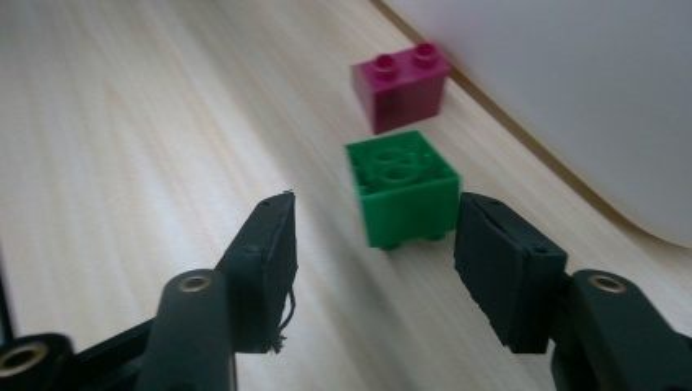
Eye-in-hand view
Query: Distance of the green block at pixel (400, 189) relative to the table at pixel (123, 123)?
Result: ~5.7 in
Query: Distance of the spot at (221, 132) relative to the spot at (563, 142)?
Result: ~5.6 in
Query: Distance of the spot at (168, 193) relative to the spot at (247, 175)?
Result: ~1.4 in
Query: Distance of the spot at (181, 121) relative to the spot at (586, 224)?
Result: ~7.1 in
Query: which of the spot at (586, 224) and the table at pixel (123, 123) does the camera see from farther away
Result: The table at pixel (123, 123)
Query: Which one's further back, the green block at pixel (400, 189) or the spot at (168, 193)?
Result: The spot at (168, 193)
